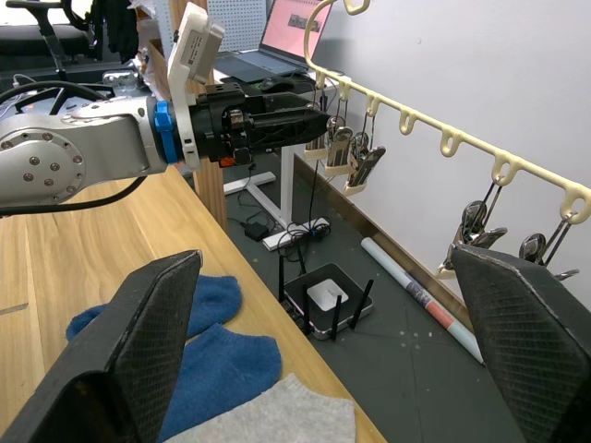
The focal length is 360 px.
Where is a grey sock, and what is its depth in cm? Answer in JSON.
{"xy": [290, 414], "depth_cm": 32.8}
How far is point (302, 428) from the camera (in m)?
0.318
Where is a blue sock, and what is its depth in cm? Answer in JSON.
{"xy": [228, 368], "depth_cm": 36.1}
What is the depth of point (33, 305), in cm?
43.3
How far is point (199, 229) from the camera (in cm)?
55.3
